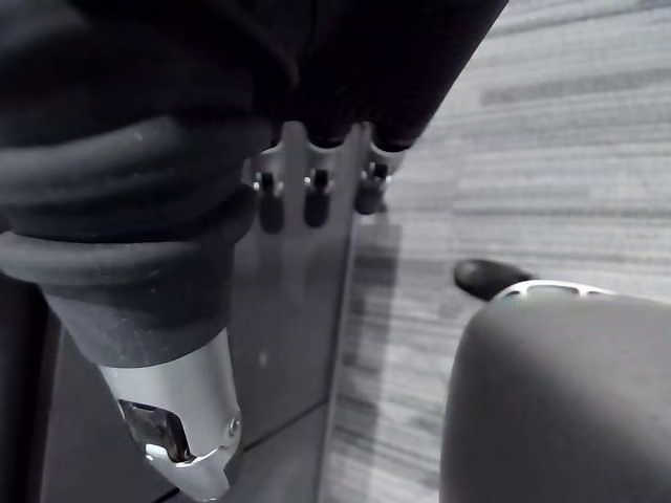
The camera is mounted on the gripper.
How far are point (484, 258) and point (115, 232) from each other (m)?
0.609 meters
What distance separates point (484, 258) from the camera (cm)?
57.0 centimeters
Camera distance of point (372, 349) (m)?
0.664 meters
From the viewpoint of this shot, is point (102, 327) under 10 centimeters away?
Yes
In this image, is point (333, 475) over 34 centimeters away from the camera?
Yes
